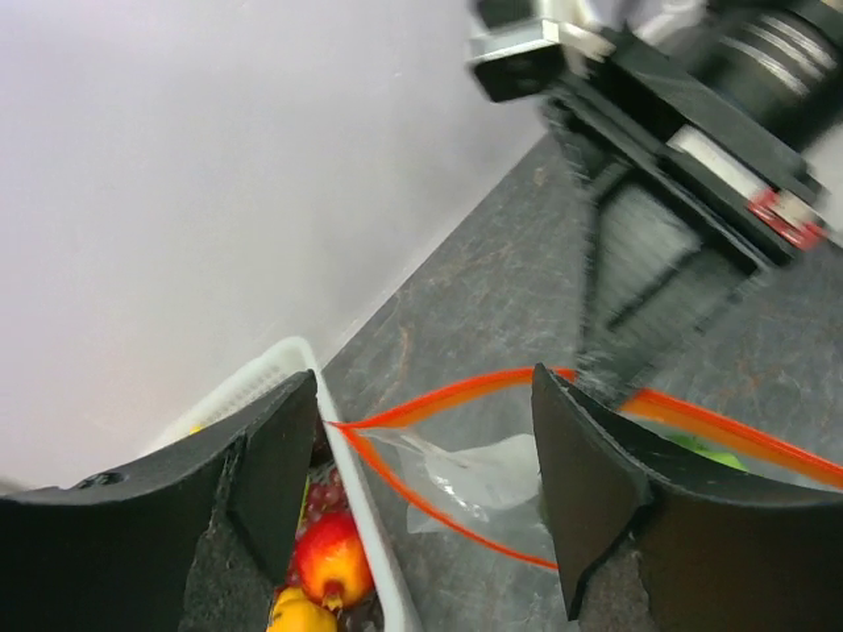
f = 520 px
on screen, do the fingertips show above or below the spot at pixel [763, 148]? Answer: Below.
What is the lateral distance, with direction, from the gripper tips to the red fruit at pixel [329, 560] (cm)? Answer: Left 7.7 cm.
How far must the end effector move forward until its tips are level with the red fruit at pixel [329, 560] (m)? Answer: About 0.031 m.
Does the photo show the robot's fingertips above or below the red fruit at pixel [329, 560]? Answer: Above.
